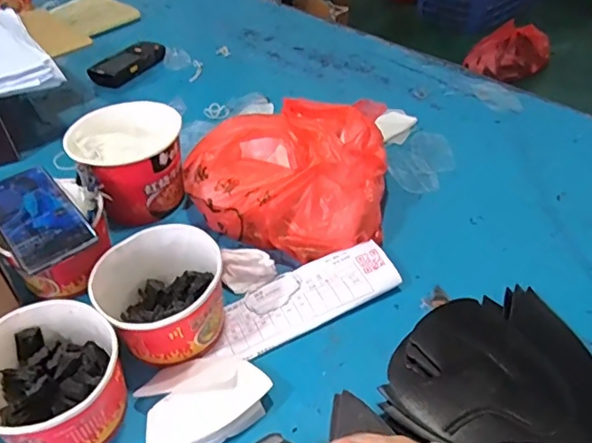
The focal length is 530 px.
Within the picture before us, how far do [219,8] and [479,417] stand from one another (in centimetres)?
106.1

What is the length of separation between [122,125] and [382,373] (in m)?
0.423

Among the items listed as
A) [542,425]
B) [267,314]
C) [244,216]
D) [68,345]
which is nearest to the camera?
[542,425]

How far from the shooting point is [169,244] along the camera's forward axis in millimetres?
532

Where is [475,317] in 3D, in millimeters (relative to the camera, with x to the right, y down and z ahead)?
(174, 93, 517)

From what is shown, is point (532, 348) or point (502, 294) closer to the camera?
point (532, 348)

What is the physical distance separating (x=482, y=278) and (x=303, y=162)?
22.1 centimetres

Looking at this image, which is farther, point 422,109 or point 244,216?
point 422,109

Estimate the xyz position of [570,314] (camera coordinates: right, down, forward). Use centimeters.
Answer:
(26.2, 8.9, 51.0)

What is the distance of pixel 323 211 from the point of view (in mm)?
567

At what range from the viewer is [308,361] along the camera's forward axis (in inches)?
19.58

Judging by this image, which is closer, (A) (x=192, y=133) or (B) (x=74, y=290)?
(B) (x=74, y=290)

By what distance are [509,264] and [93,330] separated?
16.49 inches

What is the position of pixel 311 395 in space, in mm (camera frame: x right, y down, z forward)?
(14, 154, 474)

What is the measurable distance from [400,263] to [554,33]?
2.396 metres

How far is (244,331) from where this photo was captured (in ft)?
1.710

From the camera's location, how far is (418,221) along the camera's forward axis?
628mm

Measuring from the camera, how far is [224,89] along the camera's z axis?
0.901 metres

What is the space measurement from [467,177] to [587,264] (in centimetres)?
18.1

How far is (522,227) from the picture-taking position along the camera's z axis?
61.0 cm

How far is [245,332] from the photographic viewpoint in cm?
52.0

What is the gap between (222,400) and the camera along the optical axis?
448 mm

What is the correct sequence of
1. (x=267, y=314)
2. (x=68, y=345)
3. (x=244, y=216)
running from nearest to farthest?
(x=68, y=345)
(x=267, y=314)
(x=244, y=216)
